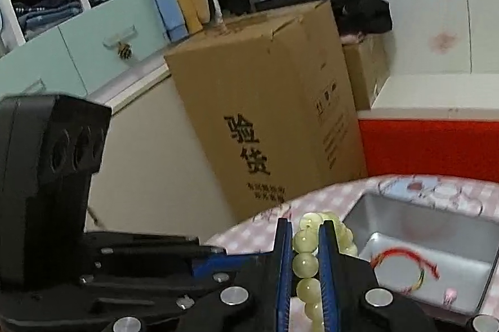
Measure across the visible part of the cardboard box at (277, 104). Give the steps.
True span ≈ 53.3 cm
Opposite edges: (196, 135), (349, 78)
Apparent span = √((349 - 196)² + (135 - 78)²) = 163 px
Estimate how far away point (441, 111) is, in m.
1.129
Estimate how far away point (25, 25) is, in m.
0.701
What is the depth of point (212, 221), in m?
1.249
